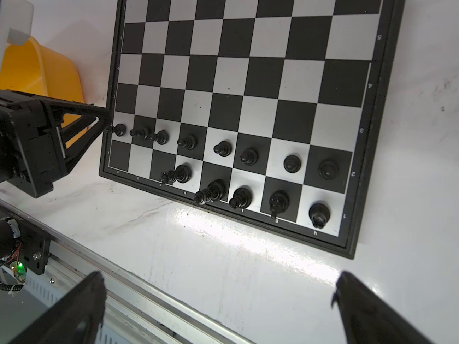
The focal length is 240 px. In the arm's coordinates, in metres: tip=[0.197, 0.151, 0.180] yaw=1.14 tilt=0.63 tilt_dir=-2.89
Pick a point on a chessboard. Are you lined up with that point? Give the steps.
Chessboard: at (252, 57)
Going straight down, the gripper lands at: (277, 210)
Gap right in the picture ≈ -0.028 m
Gap up in the picture ≈ 0.139 m
Picture right, in the arm's axes = (cos(yaw), sin(yaw)) = (cos(1.14), sin(1.14)) = (0.418, 0.909)
Picture up, in the arm's axes = (-sin(yaw), cos(yaw)) = (-0.909, 0.418)
Move = gap right × picture right + gap up × picture up = -0.028 × (0.418, 0.909) + 0.139 × (-0.909, 0.418) = (-0.138, 0.033) m
Target = tip + move = (0.197, 0.151) + (-0.138, 0.033) = (0.059, 0.184) m
Distance to move = √((-0.138)² + 0.033²) = 0.142 m
Lined up (within 0.02 m)? 0.142 ≥ 0.02, so no
